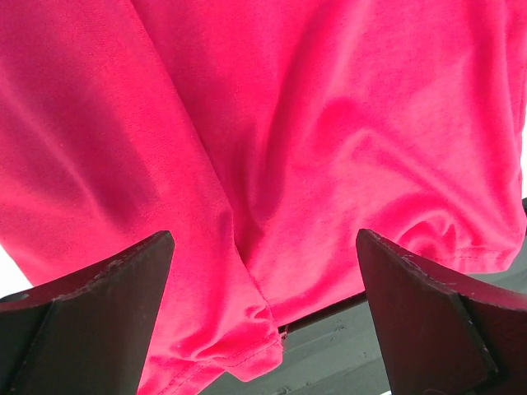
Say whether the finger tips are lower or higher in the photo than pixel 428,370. higher
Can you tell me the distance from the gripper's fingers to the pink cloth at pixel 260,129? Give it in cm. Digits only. 4.9
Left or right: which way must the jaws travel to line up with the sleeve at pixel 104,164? left
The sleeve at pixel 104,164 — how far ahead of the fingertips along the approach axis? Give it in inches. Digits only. 0.8
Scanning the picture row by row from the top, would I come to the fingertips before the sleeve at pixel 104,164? no
